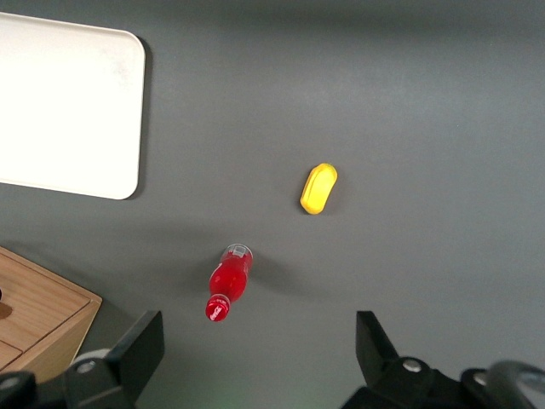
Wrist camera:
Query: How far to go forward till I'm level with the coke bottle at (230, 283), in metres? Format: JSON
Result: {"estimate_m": 0.278}
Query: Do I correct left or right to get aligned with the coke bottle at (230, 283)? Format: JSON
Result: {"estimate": "left"}
